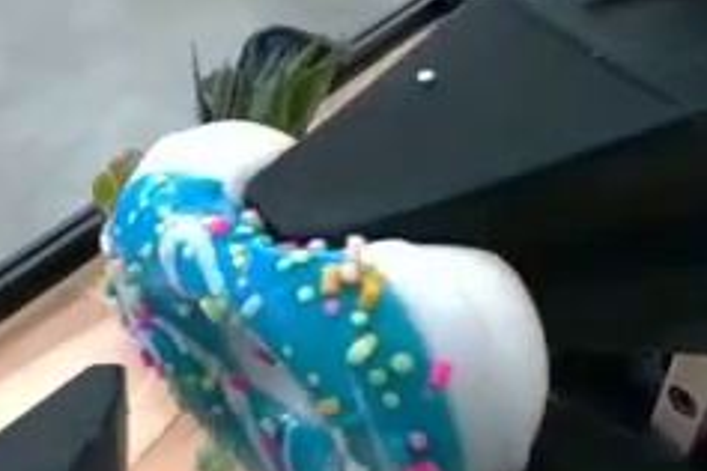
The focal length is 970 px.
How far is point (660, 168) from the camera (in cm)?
8.5
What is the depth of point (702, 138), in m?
0.083
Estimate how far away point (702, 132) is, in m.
0.083
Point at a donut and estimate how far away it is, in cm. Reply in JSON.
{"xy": [347, 356], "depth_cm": 8.3}
